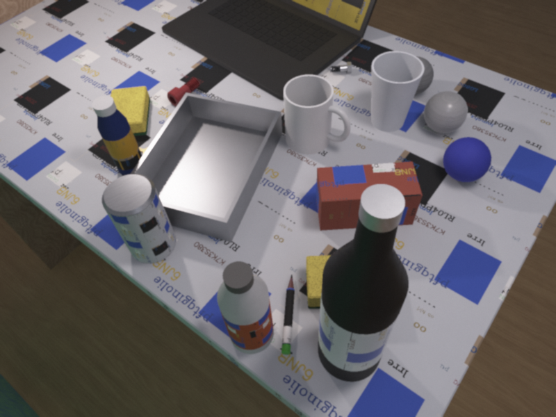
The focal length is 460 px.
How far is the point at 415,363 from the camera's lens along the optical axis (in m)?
0.549

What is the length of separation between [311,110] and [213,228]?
0.223 m

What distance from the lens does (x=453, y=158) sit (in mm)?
669

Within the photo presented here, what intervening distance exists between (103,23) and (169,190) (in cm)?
51.8

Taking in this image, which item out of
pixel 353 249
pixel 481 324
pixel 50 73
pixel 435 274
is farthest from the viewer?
pixel 50 73

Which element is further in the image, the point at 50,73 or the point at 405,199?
the point at 50,73

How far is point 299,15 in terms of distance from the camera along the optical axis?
970mm

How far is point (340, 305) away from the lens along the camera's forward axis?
0.395 m

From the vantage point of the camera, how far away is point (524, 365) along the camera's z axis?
1.260 metres

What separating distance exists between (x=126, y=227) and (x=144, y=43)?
1.773 ft

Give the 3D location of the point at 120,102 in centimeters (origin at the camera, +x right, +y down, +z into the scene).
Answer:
(-27.4, -18.5, 80.6)

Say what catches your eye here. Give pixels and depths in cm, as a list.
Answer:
- bottle (363, 289): 37.5 cm
- ball (467, 159): 65.7 cm

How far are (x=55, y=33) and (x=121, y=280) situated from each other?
0.771 metres

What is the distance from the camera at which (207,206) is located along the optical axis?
69.8 cm

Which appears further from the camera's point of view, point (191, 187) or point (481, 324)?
point (191, 187)

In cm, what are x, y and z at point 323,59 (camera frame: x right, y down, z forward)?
(8.7, -28.3, 87.9)

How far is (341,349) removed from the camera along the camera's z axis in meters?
0.463

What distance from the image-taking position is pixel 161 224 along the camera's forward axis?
1.971 ft
